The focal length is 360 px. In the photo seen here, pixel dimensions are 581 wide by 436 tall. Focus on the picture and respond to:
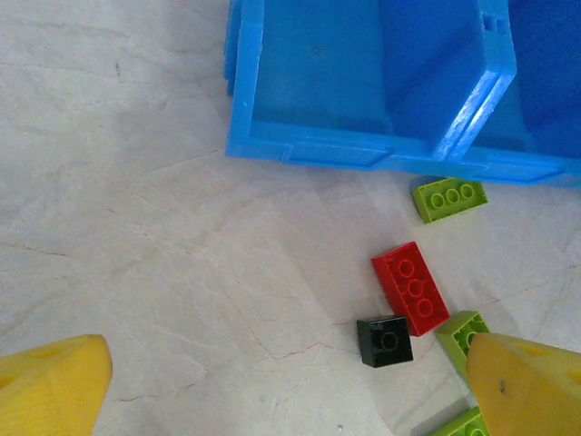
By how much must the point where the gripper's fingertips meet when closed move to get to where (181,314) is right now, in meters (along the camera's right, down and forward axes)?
(-0.072, 0.030, 0.149)

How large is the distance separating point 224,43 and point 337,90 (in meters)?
0.101

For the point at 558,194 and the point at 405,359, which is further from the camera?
the point at 558,194

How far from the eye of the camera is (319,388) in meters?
0.255

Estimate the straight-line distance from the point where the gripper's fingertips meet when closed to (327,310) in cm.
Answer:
18.1

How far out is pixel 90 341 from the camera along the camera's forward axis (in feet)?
0.279

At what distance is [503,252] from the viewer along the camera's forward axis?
318 mm

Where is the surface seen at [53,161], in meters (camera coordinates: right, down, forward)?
(-0.158, -0.040, 0.241)

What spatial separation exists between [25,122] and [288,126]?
0.180 m

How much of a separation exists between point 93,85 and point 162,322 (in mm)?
177

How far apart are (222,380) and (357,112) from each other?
23.5 centimetres

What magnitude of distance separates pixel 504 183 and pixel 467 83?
15.4cm

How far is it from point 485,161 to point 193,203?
0.716 ft

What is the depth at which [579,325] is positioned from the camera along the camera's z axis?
32.3cm

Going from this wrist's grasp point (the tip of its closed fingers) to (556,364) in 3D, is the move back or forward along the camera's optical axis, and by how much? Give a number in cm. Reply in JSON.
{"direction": "back", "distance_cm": 2.1}

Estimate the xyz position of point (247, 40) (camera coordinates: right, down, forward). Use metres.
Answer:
(-0.019, -0.089, 0.176)

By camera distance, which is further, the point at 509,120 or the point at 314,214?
the point at 509,120

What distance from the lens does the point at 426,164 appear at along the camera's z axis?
10.28 inches

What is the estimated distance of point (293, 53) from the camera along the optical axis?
11.83 inches

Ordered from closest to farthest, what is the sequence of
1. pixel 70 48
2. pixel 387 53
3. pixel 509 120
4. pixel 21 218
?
1. pixel 21 218
2. pixel 70 48
3. pixel 387 53
4. pixel 509 120

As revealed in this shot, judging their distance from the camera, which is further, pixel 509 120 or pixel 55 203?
pixel 509 120

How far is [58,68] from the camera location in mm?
253

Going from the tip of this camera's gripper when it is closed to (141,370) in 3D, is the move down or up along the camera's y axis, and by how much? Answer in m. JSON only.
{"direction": "down", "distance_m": 0.063}

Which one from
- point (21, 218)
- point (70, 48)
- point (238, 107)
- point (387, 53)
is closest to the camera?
point (238, 107)

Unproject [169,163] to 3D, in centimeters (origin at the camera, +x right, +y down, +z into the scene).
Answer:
(-8.5, -4.0, 26.0)

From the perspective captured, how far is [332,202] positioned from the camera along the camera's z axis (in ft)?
0.939

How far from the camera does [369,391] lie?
26.4cm
